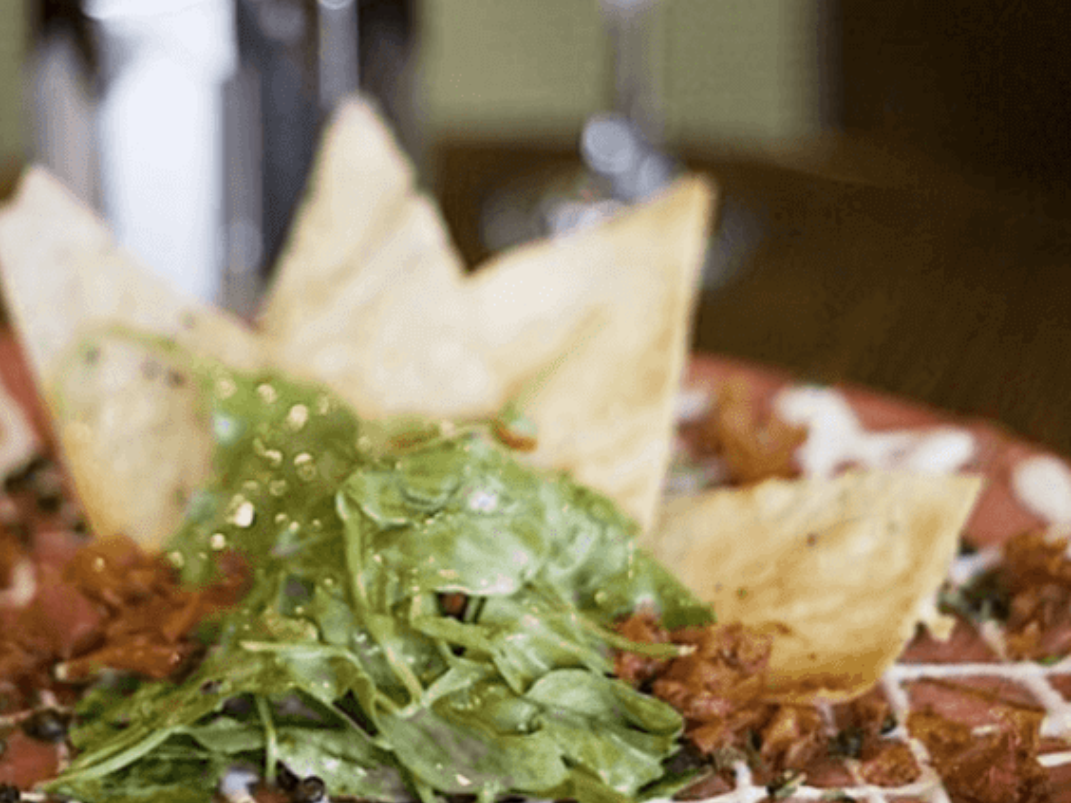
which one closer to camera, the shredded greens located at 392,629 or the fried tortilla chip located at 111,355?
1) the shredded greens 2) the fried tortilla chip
1) the shredded greens
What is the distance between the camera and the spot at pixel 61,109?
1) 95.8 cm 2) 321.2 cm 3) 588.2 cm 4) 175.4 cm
1) 95.8 cm
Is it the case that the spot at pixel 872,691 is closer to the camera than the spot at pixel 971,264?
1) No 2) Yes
2) Yes
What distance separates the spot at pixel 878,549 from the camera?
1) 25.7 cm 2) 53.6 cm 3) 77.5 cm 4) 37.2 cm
3) 77.5 cm
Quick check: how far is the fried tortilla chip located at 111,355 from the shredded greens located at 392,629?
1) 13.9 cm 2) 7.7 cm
1) 13.9 cm
